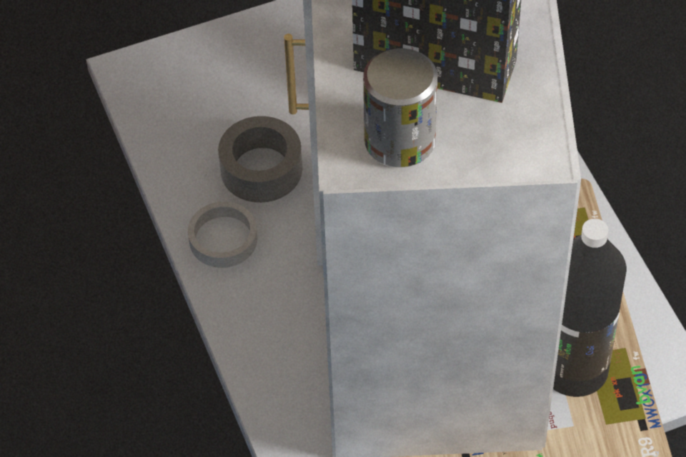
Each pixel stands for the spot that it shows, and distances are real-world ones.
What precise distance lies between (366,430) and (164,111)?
63.5cm

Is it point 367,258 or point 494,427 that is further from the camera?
point 494,427

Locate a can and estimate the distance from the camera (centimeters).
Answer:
(399, 107), 191.0 centimeters

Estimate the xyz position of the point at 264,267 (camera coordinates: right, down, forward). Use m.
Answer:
(-0.105, 0.052, 2.611)

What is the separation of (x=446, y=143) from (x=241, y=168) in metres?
0.681

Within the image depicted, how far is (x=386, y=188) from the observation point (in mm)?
1981

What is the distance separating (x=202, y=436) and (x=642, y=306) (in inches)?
37.02

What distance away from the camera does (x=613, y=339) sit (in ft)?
7.925

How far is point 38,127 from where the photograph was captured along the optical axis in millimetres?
3604

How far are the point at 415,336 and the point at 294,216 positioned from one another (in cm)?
49.4

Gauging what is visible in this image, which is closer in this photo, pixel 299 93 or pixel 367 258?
pixel 367 258

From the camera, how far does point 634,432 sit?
8.049 ft

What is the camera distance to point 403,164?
1987 millimetres

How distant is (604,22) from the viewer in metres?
3.725

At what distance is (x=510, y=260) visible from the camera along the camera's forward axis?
6.862 feet

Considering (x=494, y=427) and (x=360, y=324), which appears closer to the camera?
(x=360, y=324)

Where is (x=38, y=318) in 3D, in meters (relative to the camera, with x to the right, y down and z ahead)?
(-0.527, 0.157, 3.359)

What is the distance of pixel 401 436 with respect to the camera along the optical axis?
2399 millimetres
